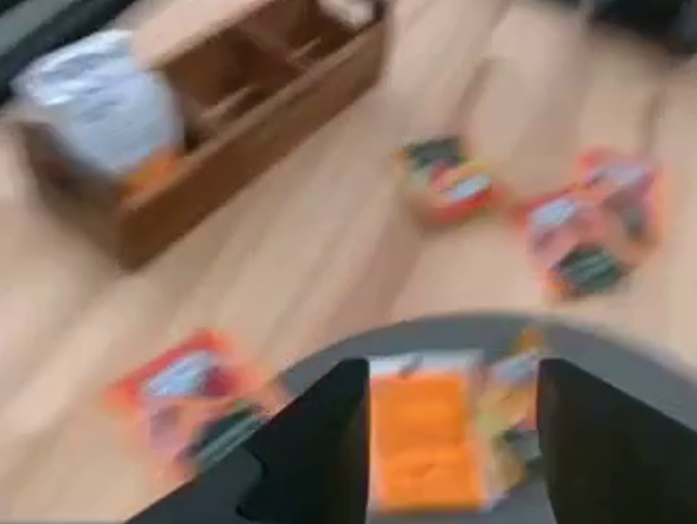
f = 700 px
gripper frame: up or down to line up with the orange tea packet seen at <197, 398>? down
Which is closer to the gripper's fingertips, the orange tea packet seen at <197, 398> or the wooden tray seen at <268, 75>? the orange tea packet
